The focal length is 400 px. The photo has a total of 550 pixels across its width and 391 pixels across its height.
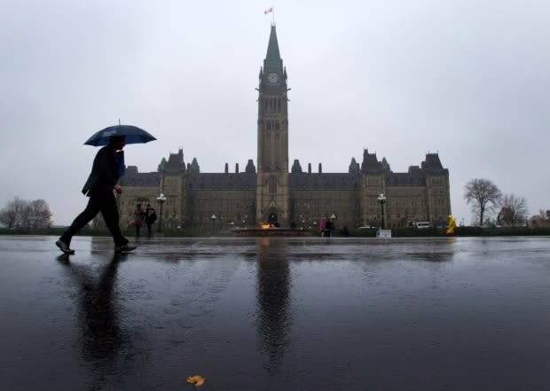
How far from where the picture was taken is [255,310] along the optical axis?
8.09 ft

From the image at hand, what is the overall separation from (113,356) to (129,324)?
1.65ft

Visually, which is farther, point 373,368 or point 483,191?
point 483,191

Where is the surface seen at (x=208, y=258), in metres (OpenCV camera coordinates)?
(-0.93, 0.89, 5.64)

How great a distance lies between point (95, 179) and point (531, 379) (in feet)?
18.7

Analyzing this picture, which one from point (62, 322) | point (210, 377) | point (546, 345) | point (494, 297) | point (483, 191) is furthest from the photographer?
point (483, 191)

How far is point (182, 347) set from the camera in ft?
5.90

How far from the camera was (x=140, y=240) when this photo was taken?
40.9 feet

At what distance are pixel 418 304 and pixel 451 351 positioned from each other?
0.90 metres

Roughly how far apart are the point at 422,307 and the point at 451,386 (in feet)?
3.85

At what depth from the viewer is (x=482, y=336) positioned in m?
1.97

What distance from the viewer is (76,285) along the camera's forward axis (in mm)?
3301

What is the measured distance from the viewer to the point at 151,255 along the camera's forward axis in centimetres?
590

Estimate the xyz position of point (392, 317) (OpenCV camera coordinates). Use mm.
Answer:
(680, 708, 2307)

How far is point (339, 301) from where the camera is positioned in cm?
275

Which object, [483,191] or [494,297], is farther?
[483,191]

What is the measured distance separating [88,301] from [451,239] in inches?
538

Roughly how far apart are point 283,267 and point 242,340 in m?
2.78

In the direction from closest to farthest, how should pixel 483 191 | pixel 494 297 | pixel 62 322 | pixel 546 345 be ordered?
pixel 546 345 → pixel 62 322 → pixel 494 297 → pixel 483 191

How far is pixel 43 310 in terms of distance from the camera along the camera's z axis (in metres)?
2.43

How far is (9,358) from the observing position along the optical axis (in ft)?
5.39

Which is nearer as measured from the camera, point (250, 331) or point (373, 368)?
point (373, 368)

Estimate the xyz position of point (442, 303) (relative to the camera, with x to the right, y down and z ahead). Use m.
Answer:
(1.12, 0.73, 2.67)
